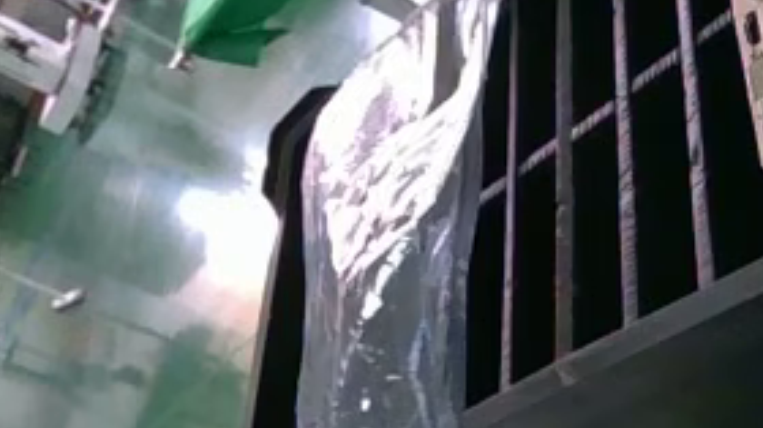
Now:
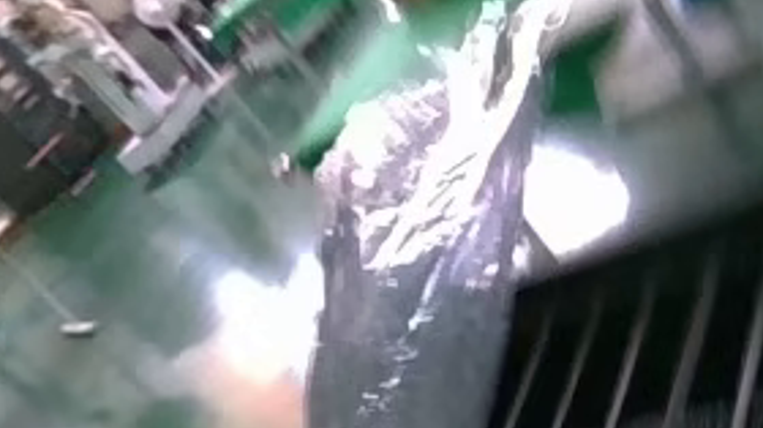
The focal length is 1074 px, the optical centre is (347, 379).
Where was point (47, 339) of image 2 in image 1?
[44, 321]
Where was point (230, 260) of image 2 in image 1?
[181, 178]
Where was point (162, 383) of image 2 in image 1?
[164, 320]
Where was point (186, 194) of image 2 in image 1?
[118, 133]
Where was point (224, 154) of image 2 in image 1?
[139, 80]
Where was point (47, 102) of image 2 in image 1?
out of view
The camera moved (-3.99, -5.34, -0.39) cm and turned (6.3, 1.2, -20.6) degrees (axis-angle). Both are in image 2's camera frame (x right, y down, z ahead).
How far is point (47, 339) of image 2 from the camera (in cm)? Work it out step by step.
Match in image 1: (44, 321)
Lens distortion: small
With the camera's turn undone = (44, 321) rotated by (-6.3, -1.2, 20.6) degrees = (41, 330)
Shift in y = 330 - 339 = -9 px, too small to triangulate
Depth: about 555.7 cm
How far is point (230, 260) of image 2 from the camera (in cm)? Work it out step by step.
Match in image 1: (181, 178)
Lens distortion: small
With the camera's turn undone = (181, 178) rotated by (-6.3, -1.2, 20.6) degrees = (221, 247)
Shift in y = 247 - 260 = -13 px
Pixels from centre = 247 - 379 = -132 px
Depth = (focal length * move down - pixels from centre * move ahead) / shift = (1074 * (-5.34) - (-132) * (-0.39)) / (-13) = (-5735.16 - 51.48) / (-13) = -5786.64 / (-13) = 445.1 cm
